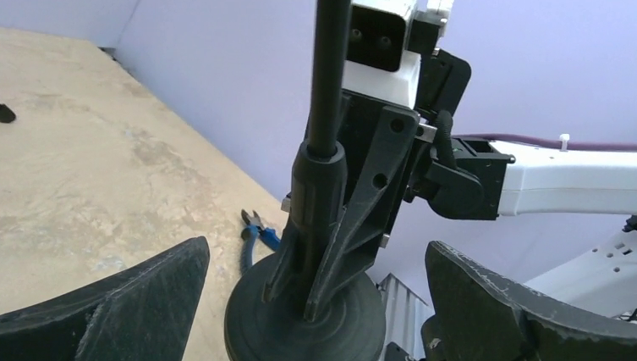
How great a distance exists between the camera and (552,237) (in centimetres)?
63.5

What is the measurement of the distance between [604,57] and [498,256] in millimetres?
370

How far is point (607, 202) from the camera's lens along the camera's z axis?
30.7 centimetres

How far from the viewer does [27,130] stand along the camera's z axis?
1.441 feet

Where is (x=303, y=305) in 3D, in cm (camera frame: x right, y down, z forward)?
(-0.9, 7.4, 21.5)

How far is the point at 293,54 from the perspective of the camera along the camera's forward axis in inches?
27.03

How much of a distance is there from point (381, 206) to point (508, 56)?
1.636 ft

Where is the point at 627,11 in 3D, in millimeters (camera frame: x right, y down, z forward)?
(460, -251, 523)

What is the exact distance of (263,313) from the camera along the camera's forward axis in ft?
0.74

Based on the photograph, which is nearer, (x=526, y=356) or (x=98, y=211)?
(x=526, y=356)

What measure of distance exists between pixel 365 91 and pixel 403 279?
22.83 inches

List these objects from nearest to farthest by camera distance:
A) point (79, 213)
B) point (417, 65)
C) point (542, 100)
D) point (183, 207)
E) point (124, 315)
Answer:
point (124, 315) < point (417, 65) < point (79, 213) < point (183, 207) < point (542, 100)

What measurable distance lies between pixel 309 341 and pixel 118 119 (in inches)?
19.72

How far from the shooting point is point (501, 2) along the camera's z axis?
569 mm

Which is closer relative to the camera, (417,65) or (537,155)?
(417,65)

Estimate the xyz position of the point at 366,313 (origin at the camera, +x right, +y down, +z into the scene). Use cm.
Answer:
(3.2, 8.7, 23.6)

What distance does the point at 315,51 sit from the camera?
0.12 metres

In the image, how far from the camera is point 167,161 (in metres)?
0.57

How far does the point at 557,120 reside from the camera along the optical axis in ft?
1.91

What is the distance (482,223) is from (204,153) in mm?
521

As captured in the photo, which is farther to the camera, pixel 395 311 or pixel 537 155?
pixel 395 311

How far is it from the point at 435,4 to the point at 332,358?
217 mm

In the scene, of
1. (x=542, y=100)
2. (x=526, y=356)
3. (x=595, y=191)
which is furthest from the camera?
(x=542, y=100)
